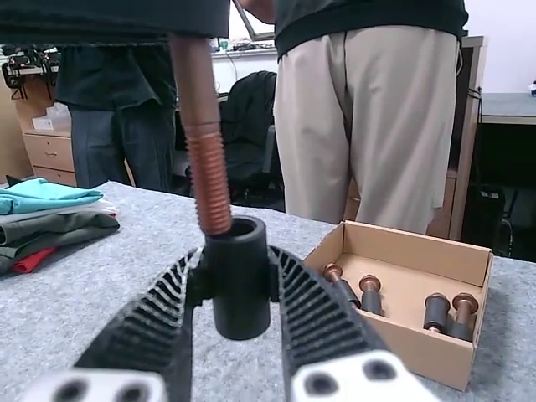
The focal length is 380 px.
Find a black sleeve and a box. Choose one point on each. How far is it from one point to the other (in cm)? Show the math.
Black sleeve: pixel (240, 277), depth ≈ 12.1 cm
Box: pixel (410, 335), depth ≈ 27.2 cm
Offset in the image plane ≈ 13.4 cm
Depth offset = 27.2 - 12.1 = 15.1 cm
Straight-line distance = √(offset in the image plane² + depth offset²) = √(13.4² + 15.1²) = 20.2 cm
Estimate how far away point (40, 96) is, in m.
2.447
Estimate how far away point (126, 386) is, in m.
0.072
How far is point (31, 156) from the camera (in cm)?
245.5
